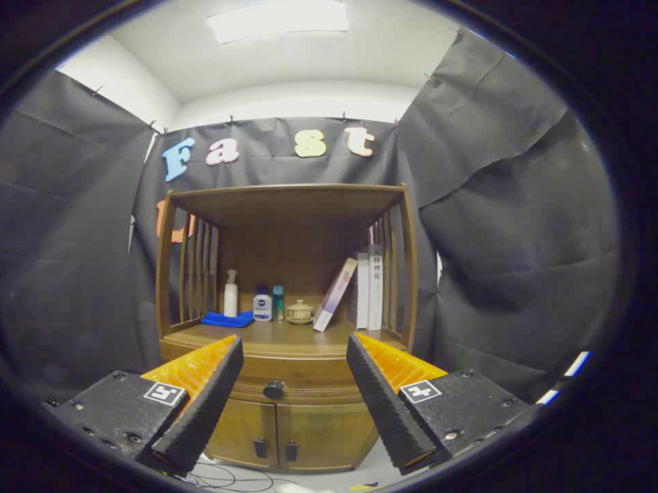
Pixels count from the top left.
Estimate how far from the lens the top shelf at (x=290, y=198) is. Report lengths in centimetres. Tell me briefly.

About 48.3 centimetres from the camera.

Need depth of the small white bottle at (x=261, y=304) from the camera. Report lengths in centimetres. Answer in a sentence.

The small white bottle at (x=261, y=304) sits about 65.3 centimetres away.

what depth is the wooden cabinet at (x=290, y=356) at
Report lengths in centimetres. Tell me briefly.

36.3 centimetres, roughly.

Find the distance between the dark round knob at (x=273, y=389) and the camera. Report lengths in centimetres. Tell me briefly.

31.0 centimetres from the camera.

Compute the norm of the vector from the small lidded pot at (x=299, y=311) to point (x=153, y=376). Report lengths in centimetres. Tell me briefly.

58.6 centimetres or so.

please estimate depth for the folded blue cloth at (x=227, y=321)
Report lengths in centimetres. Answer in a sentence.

The depth is 54.0 centimetres.

